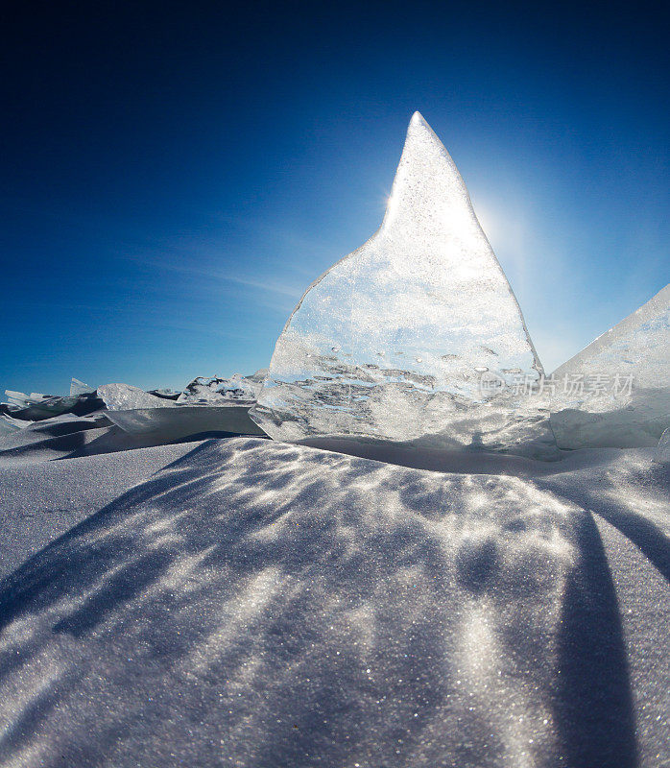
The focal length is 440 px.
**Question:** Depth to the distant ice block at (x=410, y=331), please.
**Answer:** approximately 109.5 centimetres

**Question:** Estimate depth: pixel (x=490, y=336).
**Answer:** approximately 105.6 centimetres

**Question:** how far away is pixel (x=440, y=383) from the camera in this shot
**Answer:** approximately 112.1 centimetres

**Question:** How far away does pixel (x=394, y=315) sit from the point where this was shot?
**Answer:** approximately 109.5 centimetres

